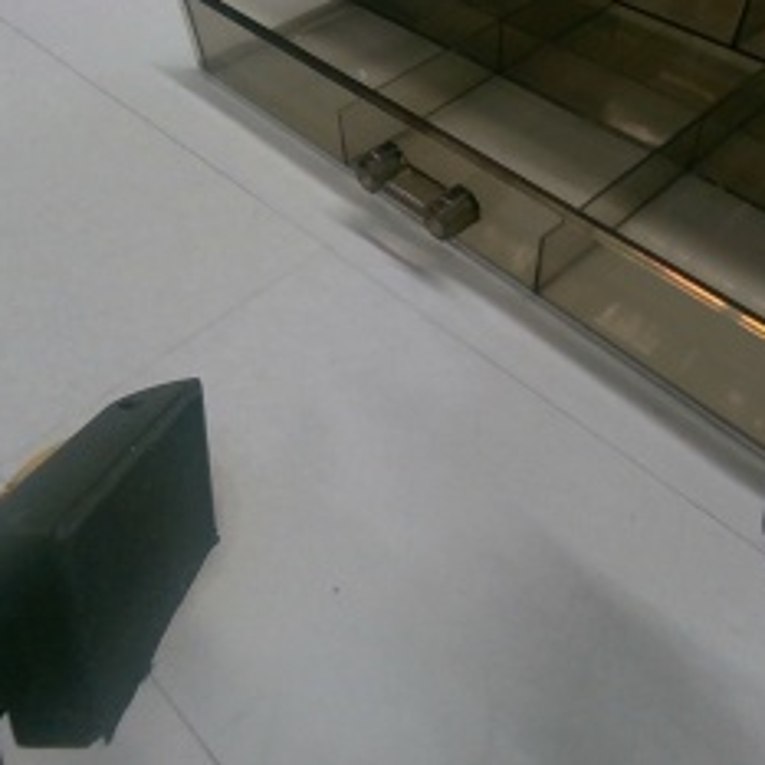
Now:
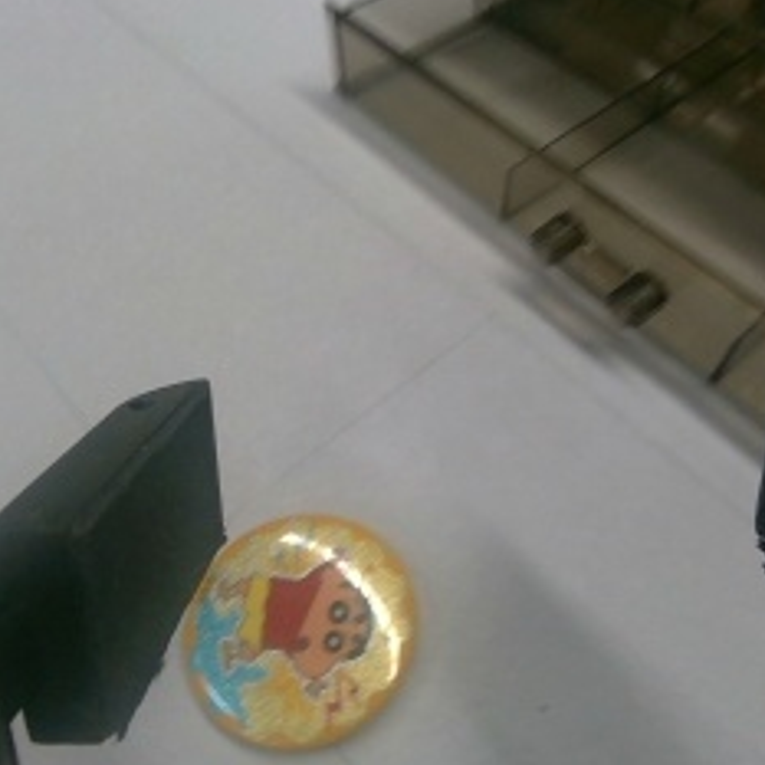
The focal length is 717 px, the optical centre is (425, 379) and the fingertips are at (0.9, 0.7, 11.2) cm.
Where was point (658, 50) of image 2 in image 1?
[500, 6]
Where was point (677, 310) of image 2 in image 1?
[491, 220]
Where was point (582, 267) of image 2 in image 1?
[403, 188]
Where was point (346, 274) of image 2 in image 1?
[189, 219]
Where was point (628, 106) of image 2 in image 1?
[459, 50]
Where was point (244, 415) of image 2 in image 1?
[72, 347]
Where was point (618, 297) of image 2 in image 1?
[434, 211]
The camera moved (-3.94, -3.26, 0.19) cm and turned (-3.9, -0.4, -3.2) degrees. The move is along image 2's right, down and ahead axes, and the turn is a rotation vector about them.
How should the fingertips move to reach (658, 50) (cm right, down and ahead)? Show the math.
Same point in image 1: (500, 6)
Lens distortion: small
Without the rotation = (500, 6) rotated by (3.9, 0.4, 3.2) degrees = (531, -54)
Shift in x = 531 − 658 = -127 px
Pixels from centre = 531 − 425 = 106 px
Depth = (focal length × move right − pixels from centre × move ahead) ÷ shift = (717 × (-3.94) − 106 × 0.19) ÷ (-127) = (-2824.98 − 20.14) ÷ (-127) = -2845.12 ÷ (-127) = 22.4 cm
Right of the camera = (x − centre x) × depth ÷ focal length = (658 − 425) × 22.4 ÷ 717 = 7.3 cm
Down from the camera = (y − centre y) × depth ÷ focal length = (50 − 379) × 22.4 ÷ 717 = -10.3 cm
Offset = (right, down, depth) − fingertips = (7.3, -10.3, 22.4) − (0.9, 0.7, 11.2) = (6.4, -11.0, 11.2) cm
Would closing now pinch that exact spot? no
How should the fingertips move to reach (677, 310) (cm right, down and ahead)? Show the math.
Same point in image 1: (491, 220)
Lens distortion: small
Without the rotation = (491, 220) rotated by (3.9, 0.4, 3.2) degrees = (508, 172)
Shift in x = 508 − 677 = -169 px
Pixels from centre = 508 − 425 = 83 px
Depth = (focal length × move right − pixels from centre × move ahead) ÷ shift = (717 × (-3.94) − 83 × 0.19) ÷ (-169) = (-2824.98 − 15.77) ÷ (-169) = -2840.75 ÷ (-169) = 16.8 cm
Right of the camera = (x − centre x) × depth ÷ focal length = (677 − 425) × 16.8 ÷ 717 = 5.9 cm
Down from the camera = (y − centre y) × depth ÷ focal length = (310 − 379) × 16.8 ÷ 717 = -1.6 cm
Offset = (right, down, depth) − fingertips = (5.9, -1.6, 16.8) − (0.9, 0.7, 11.2) = (5.0, -2.3, 5.6) cm
Would closing now pinch that exact spot? no
